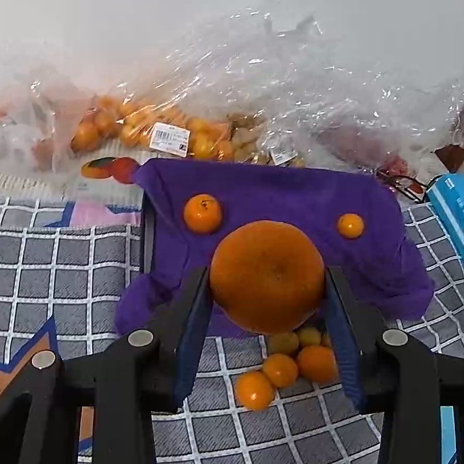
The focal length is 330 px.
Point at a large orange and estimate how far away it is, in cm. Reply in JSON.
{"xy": [267, 267], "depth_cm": 10.5}
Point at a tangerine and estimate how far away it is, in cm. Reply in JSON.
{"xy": [201, 213], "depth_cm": 35.0}
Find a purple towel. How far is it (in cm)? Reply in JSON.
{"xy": [385, 269], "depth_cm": 39.9}
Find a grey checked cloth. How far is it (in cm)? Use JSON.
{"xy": [303, 455], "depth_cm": 22.2}
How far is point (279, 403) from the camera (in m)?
0.259
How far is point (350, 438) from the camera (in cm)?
24.1
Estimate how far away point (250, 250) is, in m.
0.107
